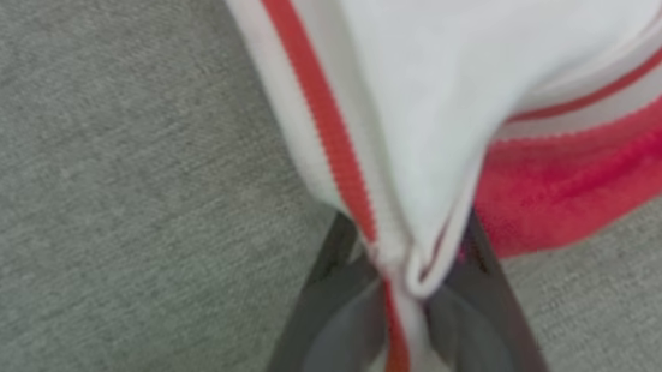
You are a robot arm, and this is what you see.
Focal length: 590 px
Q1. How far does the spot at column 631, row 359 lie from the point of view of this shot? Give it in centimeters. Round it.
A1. 13 cm from the camera.

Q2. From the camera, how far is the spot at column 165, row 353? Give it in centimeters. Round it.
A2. The depth is 12 cm.

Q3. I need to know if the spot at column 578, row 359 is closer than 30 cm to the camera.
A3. yes

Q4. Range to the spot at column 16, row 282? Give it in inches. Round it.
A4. About 5 in.

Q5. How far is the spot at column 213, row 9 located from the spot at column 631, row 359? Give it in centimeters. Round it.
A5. Looks like 12 cm.

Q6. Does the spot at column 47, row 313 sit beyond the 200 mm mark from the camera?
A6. no

